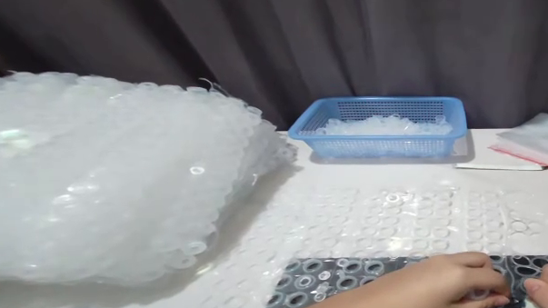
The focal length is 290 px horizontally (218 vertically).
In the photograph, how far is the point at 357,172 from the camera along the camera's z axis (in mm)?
458

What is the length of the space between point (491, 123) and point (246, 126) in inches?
16.03

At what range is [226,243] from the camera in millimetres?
388

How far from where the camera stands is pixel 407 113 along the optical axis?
21.80 inches

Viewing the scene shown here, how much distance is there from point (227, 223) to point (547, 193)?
413mm

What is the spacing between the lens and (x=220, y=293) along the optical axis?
32.1cm

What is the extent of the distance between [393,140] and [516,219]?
0.813 ft

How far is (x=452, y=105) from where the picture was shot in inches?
19.73

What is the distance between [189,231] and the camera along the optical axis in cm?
35.3

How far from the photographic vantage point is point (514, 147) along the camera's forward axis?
15.29 inches

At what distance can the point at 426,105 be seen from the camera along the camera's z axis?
53.9cm

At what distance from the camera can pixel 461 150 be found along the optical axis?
43.3 cm

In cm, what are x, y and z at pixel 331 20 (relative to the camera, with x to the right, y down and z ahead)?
(8.9, -27.2, 53.3)

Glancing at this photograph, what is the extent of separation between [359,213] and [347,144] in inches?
6.50

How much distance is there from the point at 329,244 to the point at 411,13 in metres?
0.452

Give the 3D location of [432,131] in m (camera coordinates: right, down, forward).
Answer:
(0.243, -0.066, 0.474)

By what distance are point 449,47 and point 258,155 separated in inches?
14.49

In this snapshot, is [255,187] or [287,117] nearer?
[255,187]

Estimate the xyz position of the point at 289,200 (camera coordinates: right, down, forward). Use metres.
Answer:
(0.013, 0.079, 0.431)
